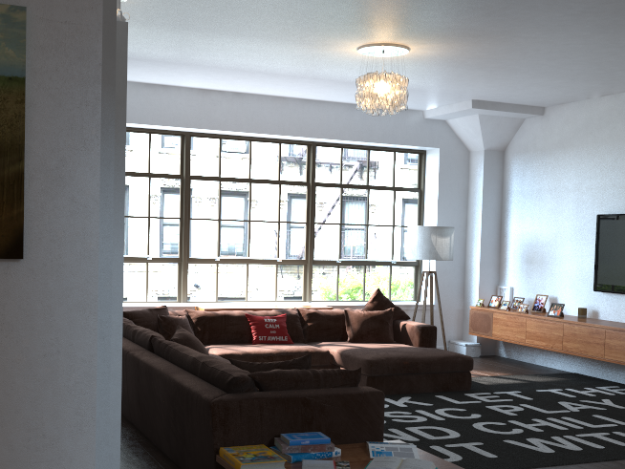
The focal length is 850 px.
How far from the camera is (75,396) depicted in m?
2.11

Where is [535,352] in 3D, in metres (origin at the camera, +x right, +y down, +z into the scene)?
(2.62, 1.39, 9.95)

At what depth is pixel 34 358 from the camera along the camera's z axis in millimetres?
2066

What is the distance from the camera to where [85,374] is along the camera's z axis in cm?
212

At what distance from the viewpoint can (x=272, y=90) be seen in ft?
30.4

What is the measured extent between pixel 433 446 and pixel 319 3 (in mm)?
3107

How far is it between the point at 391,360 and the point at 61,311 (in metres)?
5.75

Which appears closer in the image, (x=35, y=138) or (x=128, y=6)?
(x=35, y=138)

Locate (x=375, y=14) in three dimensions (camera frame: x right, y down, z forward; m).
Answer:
(0.44, -1.54, 6.08)

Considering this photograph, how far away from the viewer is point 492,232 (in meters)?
10.6

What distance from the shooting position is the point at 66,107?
2098 mm

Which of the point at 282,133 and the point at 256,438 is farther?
the point at 282,133

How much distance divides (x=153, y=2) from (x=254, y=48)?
148 centimetres

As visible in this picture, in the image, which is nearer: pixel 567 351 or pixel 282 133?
pixel 567 351

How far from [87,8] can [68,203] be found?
487mm

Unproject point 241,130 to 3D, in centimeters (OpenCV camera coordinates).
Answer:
(-79, -115, 948)

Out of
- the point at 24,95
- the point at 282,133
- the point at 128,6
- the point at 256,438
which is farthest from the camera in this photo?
the point at 282,133

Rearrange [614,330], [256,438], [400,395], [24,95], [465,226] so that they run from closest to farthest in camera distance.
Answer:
1. [24,95]
2. [256,438]
3. [400,395]
4. [614,330]
5. [465,226]

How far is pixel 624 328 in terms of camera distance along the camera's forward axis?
8.16 m

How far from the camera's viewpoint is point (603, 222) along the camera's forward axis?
8.96m

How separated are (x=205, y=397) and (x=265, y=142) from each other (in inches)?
232

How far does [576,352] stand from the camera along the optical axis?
8688 mm

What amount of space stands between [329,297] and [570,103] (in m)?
3.56
